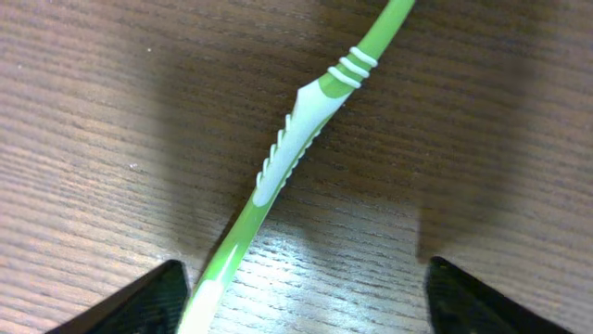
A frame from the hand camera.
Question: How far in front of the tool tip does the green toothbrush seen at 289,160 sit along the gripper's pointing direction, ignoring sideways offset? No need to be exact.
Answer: approximately 0.01m

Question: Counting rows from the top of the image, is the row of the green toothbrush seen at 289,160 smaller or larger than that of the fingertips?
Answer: smaller

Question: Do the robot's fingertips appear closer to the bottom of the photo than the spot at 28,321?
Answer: no

